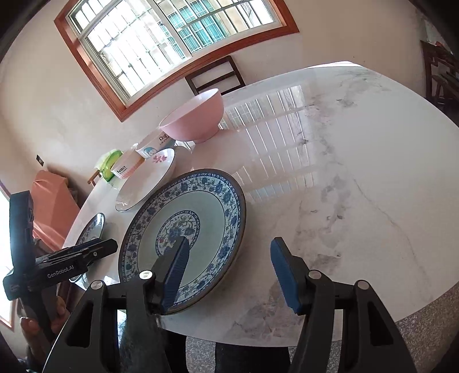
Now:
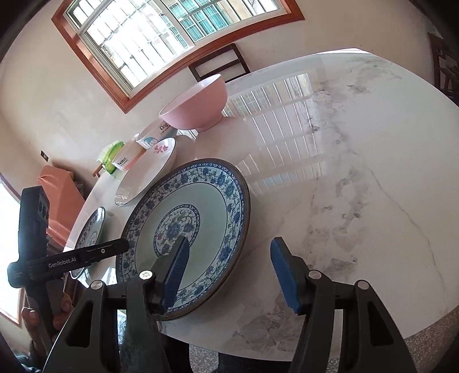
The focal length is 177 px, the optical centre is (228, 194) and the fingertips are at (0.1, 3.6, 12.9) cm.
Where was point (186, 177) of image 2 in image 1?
[186, 185]
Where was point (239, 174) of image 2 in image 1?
[236, 183]
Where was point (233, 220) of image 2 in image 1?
[230, 223]
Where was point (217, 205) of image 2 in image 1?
[216, 210]
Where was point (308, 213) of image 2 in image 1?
[297, 216]
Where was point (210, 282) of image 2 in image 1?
[211, 277]
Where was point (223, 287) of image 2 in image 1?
[223, 281]
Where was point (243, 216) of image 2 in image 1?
[240, 219]
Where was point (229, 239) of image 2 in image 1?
[227, 239]
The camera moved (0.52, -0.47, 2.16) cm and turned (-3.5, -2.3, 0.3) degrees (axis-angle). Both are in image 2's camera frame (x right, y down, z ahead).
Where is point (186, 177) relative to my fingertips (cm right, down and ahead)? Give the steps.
Match in image 1: (186, 185)
Lens distortion: small
Without the rotation = (186, 185) rotated by (3.5, 2.3, -0.3) degrees = (193, 174)
Parallax in x = 193 − 186 = 7 px, too small to triangulate
Estimated depth ≈ 23.6 cm
Right of the camera ≈ -5.8 cm
Down from the camera ≈ -2.4 cm
Offset = (right, down, depth) − fingertips = (-5.8, -2.4, 23.6) − (0.1, 3.6, 12.9) = (-5.9, -6.0, 10.7) cm
Would the fingertips close on that exact spot? no
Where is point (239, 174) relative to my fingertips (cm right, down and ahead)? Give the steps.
Match in image 1: (236, 183)
Lens distortion: small
Without the rotation = (236, 183) rotated by (3.5, 2.3, -0.3) degrees = (243, 172)
Parallax in x = 243 − 239 = 4 px, too small to triangulate
Estimated depth ≈ 17.0 cm
Right of the camera = (x − centre x) × depth ÷ focal length = (239 − 228) × 17.0 ÷ 177 = 1.1 cm
Down from the camera = (y − centre y) × depth ÷ focal length = (174 − 194) × 17.0 ÷ 177 = -1.9 cm
Offset = (right, down, depth) − fingertips = (1.1, -1.9, 17.0) − (0.1, 3.6, 12.9) = (1.0, -5.5, 4.1) cm
Would the fingertips close on that exact spot? no
